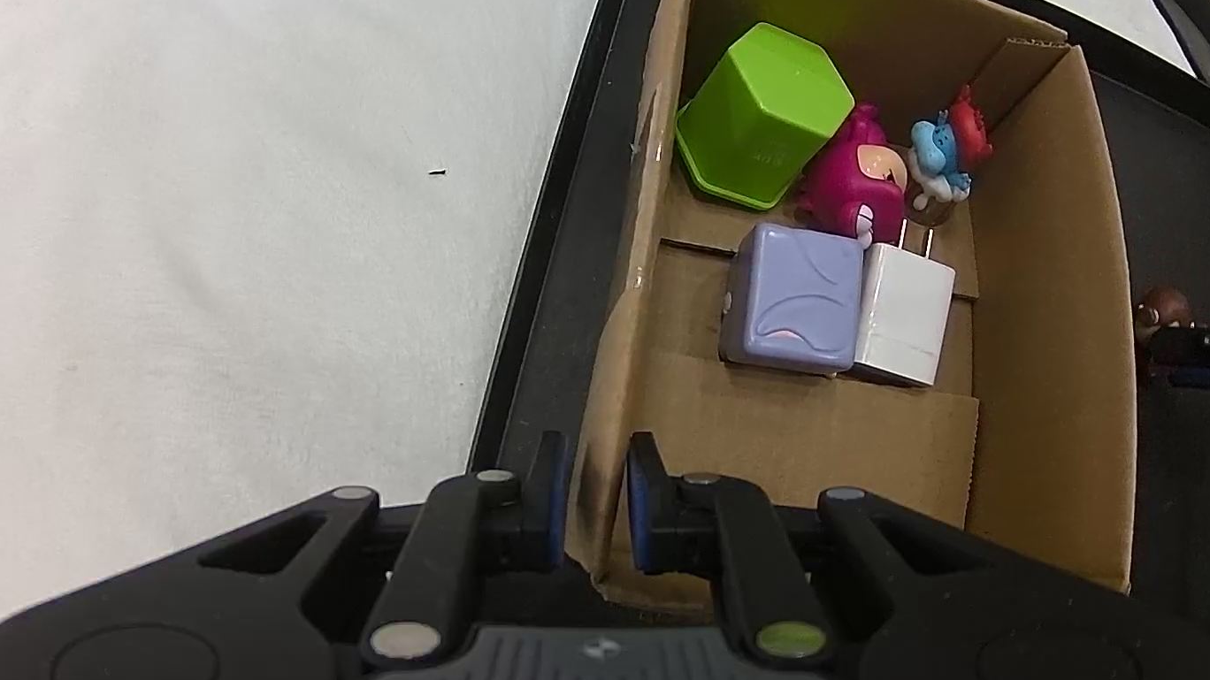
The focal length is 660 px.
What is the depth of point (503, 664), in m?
0.056
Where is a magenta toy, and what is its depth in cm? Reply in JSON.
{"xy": [854, 182], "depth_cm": 22.1}
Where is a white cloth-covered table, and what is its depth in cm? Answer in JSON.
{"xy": [210, 97], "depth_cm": 28.7}
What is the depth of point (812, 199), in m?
0.239
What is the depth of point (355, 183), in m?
0.267
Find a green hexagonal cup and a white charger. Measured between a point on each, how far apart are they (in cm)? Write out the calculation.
Green hexagonal cup: at (762, 115), depth ≈ 20.6 cm
White charger: at (907, 317), depth ≈ 22.0 cm
Difference in the image plane ≈ 8.8 cm
Depth difference = 22.0 - 20.6 = 1.4 cm
Distance = sqrt(difference in the image plane^2 + depth difference^2) = sqrt(8.8^2 + 1.4^2) = 8.9 cm
